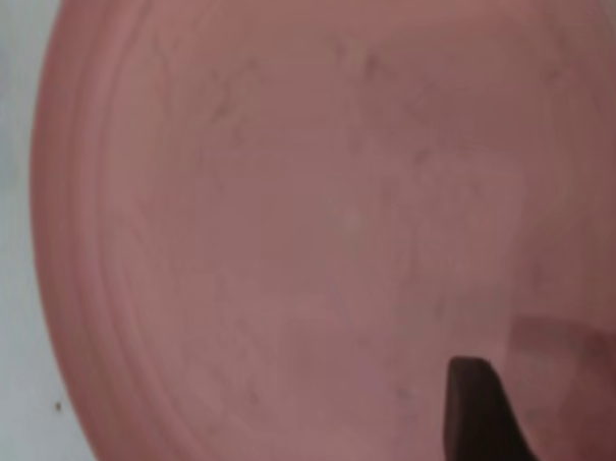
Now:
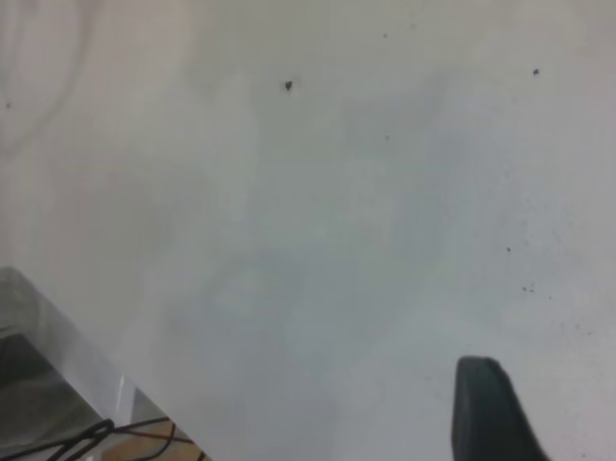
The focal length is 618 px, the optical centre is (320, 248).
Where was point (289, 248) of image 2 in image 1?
out of view
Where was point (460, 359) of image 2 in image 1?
on the gripper
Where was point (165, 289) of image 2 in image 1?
out of view
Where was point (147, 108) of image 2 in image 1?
out of view
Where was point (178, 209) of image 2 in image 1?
out of view
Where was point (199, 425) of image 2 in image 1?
out of view
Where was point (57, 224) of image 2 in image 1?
out of view
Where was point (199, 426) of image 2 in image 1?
out of view
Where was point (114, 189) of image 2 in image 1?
out of view
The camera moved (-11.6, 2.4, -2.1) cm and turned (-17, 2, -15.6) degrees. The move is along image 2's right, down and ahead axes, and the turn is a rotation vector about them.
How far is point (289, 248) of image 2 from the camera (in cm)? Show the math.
Match in image 1: out of view, so can't triangulate
Depth ≈ 31.4 cm
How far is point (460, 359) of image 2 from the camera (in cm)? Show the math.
Match in image 1: it moves with the camera, so can't triangulate
Depth ≈ 26.2 cm
